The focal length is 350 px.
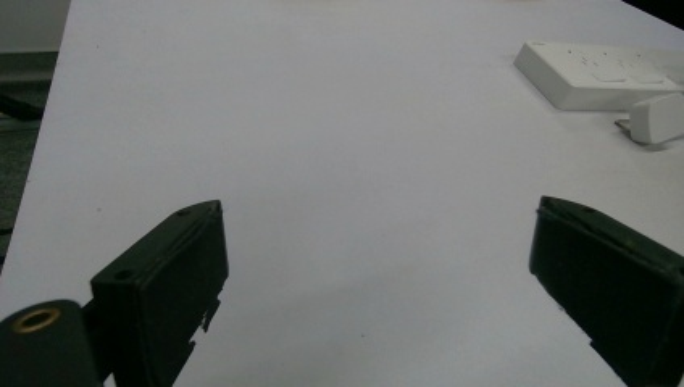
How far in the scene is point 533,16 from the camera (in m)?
0.485

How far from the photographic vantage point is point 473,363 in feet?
0.513

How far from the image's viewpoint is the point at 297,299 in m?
0.167

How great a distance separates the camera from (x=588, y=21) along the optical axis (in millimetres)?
504

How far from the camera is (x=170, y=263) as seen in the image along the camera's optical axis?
67 mm

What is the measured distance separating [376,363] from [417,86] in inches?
9.47

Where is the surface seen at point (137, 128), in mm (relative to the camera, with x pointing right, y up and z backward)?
(-135, 44, -231)

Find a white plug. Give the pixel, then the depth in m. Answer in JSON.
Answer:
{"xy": [657, 120], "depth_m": 0.282}

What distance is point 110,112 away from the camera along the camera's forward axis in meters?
0.238

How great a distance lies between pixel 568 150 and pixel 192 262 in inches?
11.77

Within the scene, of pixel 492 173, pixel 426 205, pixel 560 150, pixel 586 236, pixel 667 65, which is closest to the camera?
pixel 586 236

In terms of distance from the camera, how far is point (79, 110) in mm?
235

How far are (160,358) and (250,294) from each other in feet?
0.336

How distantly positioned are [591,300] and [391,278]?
111mm

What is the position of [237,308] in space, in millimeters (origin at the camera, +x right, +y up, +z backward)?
(-48, -53, -160)

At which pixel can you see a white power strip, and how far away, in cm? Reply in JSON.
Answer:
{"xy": [602, 73], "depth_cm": 32.7}

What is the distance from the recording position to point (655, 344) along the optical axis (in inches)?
2.46

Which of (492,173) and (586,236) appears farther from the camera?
(492,173)

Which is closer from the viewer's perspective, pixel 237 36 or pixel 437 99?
pixel 437 99
